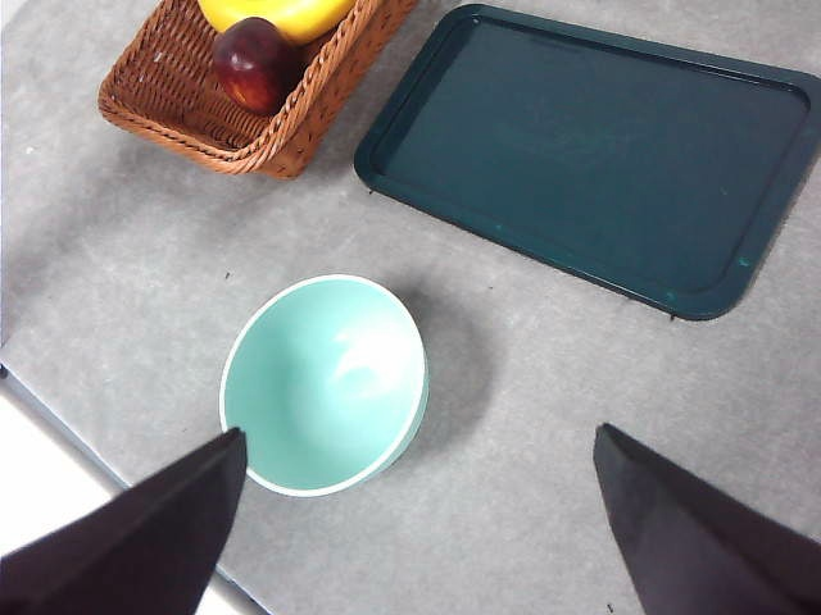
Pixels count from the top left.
How far left/right must the TCP travel to sit in line with the plum, in centimetres?
Answer: 11.7 centimeters left
What is the separation between the fingertips and the dark green flat tray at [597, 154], in centimetres?
Answer: 28.9 centimeters
Along the approach direction, how far must the gripper still advance to reach the teal bowl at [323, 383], in centimetres?
Answer: 21.8 centimeters
Determine the left-right offset of the teal bowl from the fingertips. Answer in centimetres.
Answer: 6.2 centimeters left
